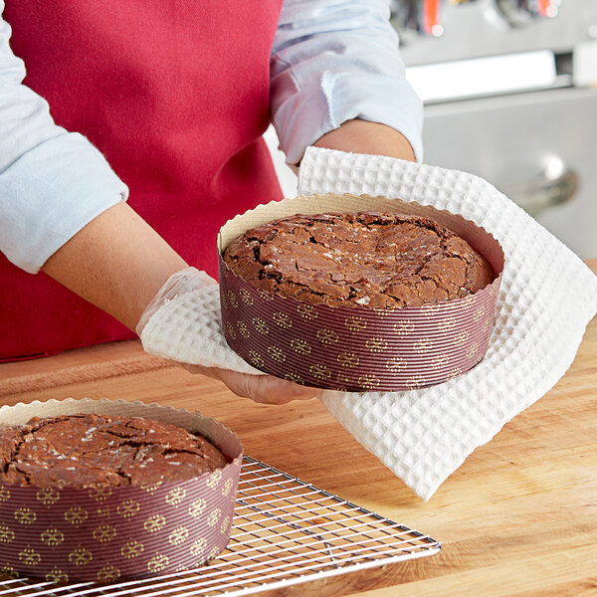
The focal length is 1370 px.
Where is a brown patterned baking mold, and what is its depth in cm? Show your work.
Pixel: (357, 328)
Edge pixels: (222, 308), (491, 324)
Apparent size = √((491 − 222)² + (324 − 308)²) = 269 px
Physical size ≈ 17.0 cm
Distance = focal length × physical size ÷ apparent size = 1370 × 17.0 ÷ 269 = 86.6 cm
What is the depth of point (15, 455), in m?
0.831
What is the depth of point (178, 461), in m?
0.836
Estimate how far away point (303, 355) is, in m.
0.858
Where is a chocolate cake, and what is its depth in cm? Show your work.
Pixel: (358, 260)
Edge pixels: (225, 254), (492, 270)
Apparent size = √((492 − 225)² + (270 − 254)²) = 267 px
Physical size ≈ 17.9 cm
Distance = focal length × physical size ÷ apparent size = 1370 × 17.9 ÷ 267 = 91.8 cm
